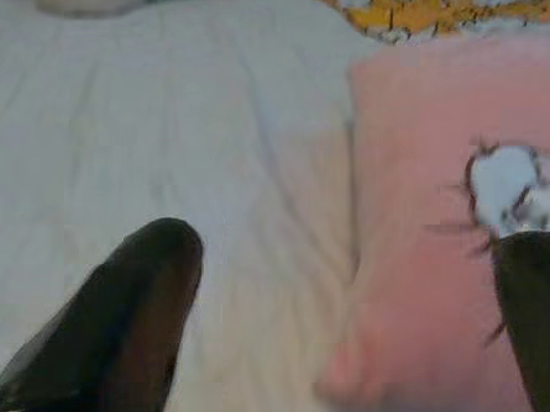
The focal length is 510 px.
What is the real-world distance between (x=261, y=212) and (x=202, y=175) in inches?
3.24

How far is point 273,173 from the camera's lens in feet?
1.558

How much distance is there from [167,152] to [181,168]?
38mm

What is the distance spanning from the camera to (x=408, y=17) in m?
0.919

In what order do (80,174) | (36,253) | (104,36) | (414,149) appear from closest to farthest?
1. (414,149)
2. (36,253)
3. (80,174)
4. (104,36)

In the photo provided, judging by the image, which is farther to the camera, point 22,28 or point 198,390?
point 22,28

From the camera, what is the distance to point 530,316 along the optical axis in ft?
0.281

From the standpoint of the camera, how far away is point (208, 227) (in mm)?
403

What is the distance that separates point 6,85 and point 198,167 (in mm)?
328

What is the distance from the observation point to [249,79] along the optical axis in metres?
0.673

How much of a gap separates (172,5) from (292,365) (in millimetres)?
865

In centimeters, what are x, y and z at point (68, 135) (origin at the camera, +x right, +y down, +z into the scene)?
(-21.4, -7.4, 53.7)

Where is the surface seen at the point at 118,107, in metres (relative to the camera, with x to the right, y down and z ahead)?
(-0.180, -0.113, 0.593)

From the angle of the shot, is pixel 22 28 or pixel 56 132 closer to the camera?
pixel 56 132

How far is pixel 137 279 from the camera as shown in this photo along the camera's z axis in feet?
0.254

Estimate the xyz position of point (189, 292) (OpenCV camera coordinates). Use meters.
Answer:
(-0.017, 0.018, 0.104)

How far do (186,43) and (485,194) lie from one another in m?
0.663

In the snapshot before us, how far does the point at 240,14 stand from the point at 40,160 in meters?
0.564

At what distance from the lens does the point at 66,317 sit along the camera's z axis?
6.9 centimetres

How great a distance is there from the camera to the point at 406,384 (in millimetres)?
188

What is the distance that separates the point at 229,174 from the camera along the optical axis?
0.472 m

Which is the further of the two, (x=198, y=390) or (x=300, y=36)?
(x=300, y=36)

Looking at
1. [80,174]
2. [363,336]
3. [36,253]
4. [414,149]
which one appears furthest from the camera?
[80,174]
